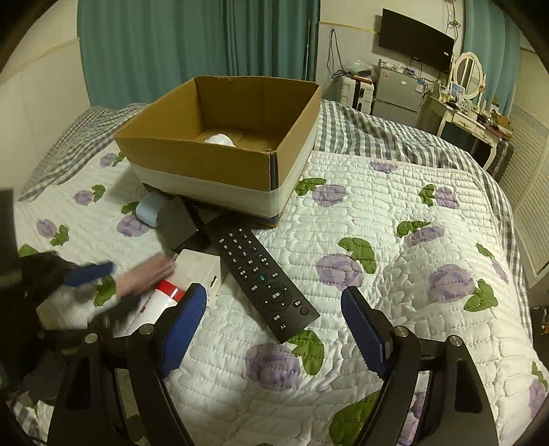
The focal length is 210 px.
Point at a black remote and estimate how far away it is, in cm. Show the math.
Position in the image: (271, 291)
Edges: (241, 287), (274, 261)
Apparent span = sqrt((274 - 241)^2 + (287 - 261)^2) = 42 px
Real span ≈ 4.0 cm
Distance from the camera = focal length * real span / apparent span = 210 * 4.0 / 42 = 20.0 cm
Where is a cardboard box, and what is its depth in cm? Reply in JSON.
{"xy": [269, 116], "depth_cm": 31.1}
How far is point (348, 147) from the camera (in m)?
0.334
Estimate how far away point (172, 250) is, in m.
0.212
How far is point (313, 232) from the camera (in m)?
0.233
